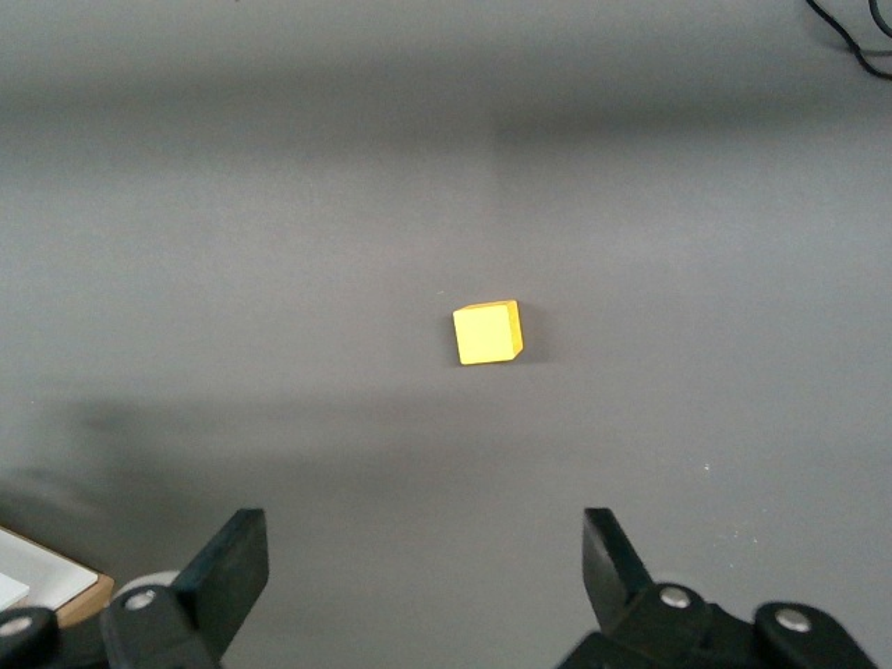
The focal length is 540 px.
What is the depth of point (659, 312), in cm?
50.1
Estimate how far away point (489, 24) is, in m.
0.491
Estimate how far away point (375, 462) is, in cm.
57.2
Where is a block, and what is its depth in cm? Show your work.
Position in the image: (488, 328)
Edges: (484, 304), (492, 361)
Span in the image = √((492 − 484)² + (361 − 304)²) = 58 px
Actual span ≈ 5.1 cm
Distance = focal length × actual span / span in the image = 540 × 5.1 / 58 = 47.5 cm
